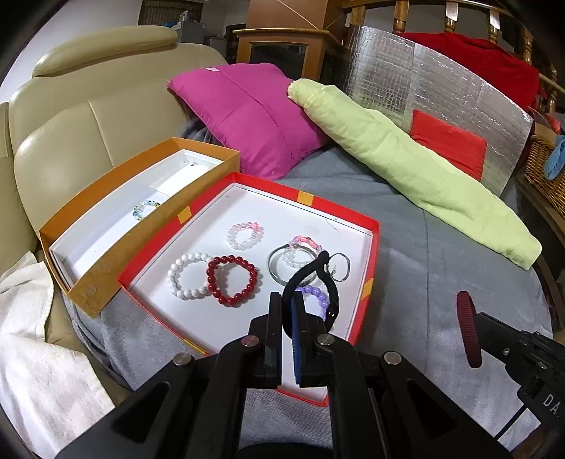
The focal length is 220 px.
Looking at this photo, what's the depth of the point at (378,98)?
80.7 cm.

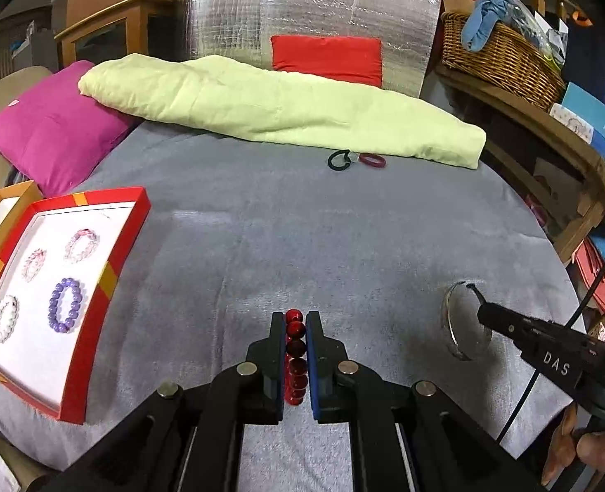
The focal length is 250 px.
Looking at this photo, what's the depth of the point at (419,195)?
36.8 cm.

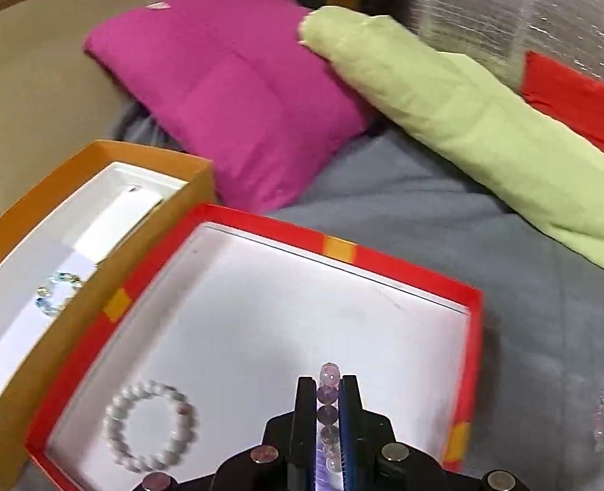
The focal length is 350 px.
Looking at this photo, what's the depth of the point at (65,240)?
32.3 cm.

